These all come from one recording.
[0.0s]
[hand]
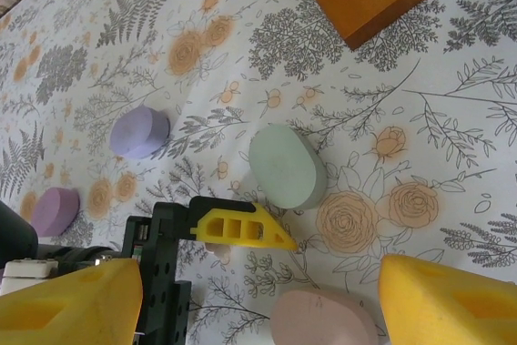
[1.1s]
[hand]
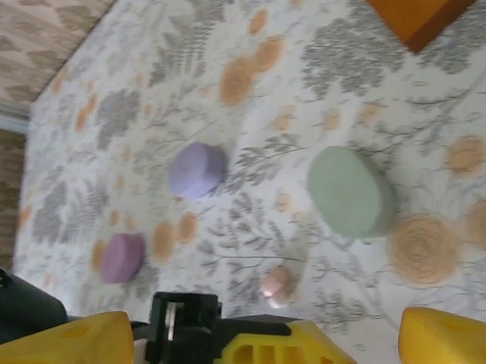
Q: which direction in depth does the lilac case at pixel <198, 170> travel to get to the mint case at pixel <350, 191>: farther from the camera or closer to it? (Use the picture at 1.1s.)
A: closer
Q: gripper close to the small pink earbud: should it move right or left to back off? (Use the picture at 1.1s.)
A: left
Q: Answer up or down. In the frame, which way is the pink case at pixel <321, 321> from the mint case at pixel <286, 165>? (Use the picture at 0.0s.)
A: down
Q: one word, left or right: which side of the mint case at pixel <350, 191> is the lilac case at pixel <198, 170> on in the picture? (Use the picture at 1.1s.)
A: left
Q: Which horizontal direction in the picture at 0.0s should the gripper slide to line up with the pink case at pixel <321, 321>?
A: right
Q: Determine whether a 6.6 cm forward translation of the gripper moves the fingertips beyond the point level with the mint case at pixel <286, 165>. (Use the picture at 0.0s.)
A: no
